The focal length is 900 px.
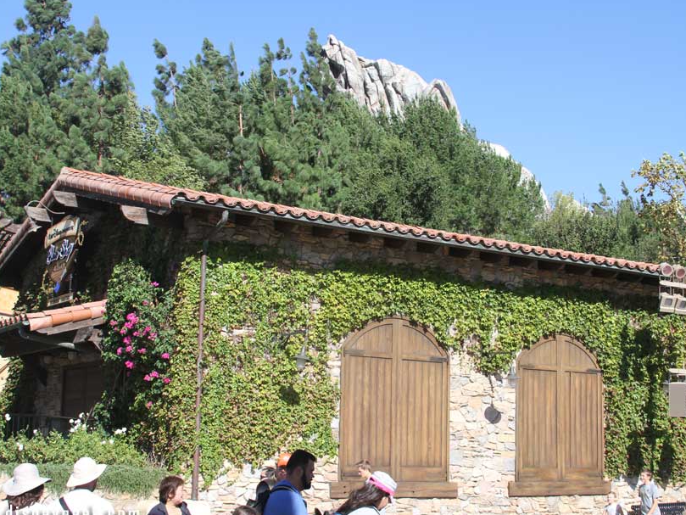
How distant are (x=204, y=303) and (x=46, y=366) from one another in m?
6.16

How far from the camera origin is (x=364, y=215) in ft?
101

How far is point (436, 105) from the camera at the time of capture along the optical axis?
37.2 metres

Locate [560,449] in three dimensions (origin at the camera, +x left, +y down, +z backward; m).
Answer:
(-3.72, 3.28, -15.29)

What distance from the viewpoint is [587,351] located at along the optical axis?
15910 millimetres

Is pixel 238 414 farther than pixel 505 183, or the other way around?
pixel 505 183

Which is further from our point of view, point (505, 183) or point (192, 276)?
point (505, 183)

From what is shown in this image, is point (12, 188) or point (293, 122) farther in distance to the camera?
point (293, 122)

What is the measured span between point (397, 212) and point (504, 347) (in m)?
16.4

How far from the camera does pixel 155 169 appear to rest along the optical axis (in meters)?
26.7

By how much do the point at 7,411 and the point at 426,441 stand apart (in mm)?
9263

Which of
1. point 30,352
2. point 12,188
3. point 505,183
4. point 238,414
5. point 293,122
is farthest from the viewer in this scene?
point 505,183

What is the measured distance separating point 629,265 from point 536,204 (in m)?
24.7

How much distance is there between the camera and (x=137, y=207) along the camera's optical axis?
12.9 m

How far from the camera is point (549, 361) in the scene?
15466mm

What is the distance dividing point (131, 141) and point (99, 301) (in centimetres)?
1478

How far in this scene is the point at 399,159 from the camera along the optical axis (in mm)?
32769

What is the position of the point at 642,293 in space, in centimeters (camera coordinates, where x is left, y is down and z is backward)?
(-559, 68, -1662)

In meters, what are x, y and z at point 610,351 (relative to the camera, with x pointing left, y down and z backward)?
(-4.84, 1.70, -16.08)

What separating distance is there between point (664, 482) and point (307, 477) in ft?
39.6

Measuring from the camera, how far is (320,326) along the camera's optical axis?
13.2 metres

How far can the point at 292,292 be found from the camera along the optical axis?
1305cm

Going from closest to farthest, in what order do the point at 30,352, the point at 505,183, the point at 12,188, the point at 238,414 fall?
the point at 238,414
the point at 30,352
the point at 12,188
the point at 505,183
